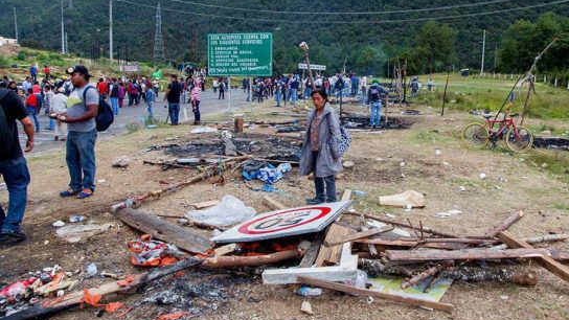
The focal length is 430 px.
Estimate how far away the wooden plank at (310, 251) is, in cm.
404.3
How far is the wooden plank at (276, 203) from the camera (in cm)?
594.3
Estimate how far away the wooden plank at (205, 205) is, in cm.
613.1
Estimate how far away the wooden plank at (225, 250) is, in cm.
422.7
